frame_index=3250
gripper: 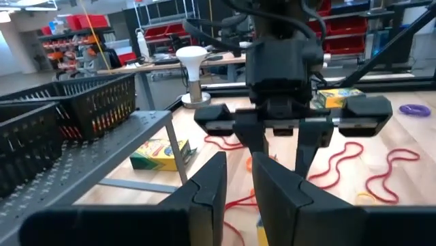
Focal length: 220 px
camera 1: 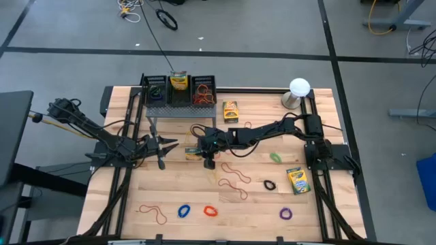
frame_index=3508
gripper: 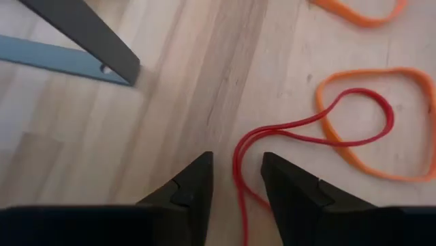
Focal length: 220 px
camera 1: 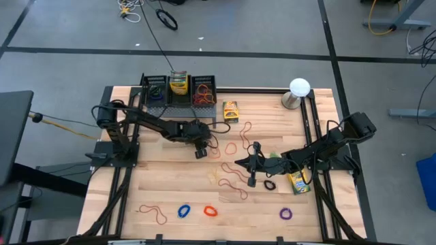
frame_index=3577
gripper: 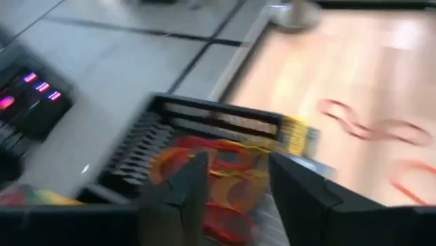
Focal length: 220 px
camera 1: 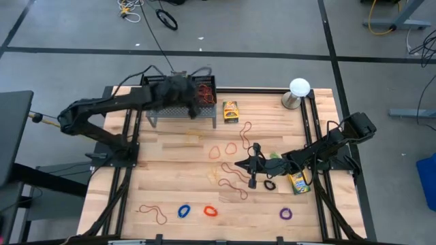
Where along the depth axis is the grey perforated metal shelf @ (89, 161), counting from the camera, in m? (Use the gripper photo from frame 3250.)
0.20 metres
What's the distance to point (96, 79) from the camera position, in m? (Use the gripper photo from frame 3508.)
0.12 metres
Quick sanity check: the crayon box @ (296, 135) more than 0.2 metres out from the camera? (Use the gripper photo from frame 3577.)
yes
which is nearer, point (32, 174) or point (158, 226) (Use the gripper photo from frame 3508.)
point (158, 226)
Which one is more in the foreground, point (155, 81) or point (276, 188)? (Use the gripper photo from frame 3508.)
point (276, 188)
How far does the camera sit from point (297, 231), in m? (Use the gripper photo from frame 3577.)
0.08 metres
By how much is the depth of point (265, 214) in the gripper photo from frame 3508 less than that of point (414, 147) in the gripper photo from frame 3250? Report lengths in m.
0.27 metres
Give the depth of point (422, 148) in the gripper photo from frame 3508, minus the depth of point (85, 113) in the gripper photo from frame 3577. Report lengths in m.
-1.87 metres
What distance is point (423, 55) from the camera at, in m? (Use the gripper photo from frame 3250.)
3.16 metres
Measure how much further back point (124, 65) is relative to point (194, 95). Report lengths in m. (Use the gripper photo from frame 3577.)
0.50 metres
